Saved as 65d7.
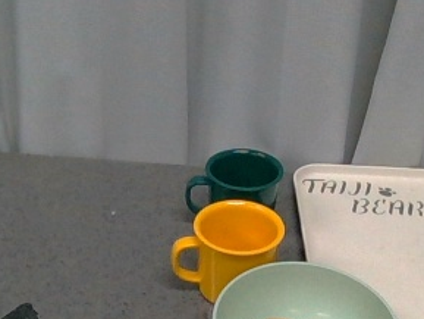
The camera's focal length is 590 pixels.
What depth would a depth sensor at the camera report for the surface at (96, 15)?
About 647 mm.
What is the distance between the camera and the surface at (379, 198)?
About 668 mm.
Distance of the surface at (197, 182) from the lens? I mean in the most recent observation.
About 581 mm.
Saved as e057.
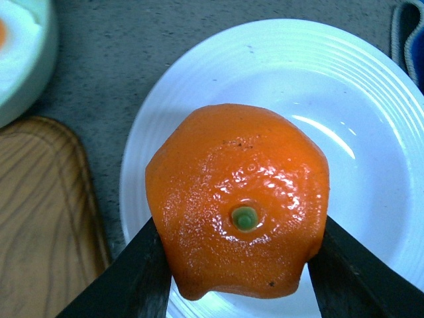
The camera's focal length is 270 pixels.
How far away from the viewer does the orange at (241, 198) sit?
About 75 mm.
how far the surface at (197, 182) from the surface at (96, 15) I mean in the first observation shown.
About 217 mm.
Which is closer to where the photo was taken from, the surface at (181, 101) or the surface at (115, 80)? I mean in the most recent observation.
The surface at (181, 101).
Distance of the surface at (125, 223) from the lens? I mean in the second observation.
About 145 mm.
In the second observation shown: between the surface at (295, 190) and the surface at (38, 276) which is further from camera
The surface at (38, 276).
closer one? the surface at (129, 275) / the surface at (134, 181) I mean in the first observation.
The surface at (129, 275).
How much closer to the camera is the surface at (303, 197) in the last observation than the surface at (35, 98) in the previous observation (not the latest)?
630 mm.
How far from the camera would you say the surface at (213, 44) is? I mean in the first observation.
About 664 mm.
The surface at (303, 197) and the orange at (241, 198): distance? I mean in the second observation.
About 18 mm.
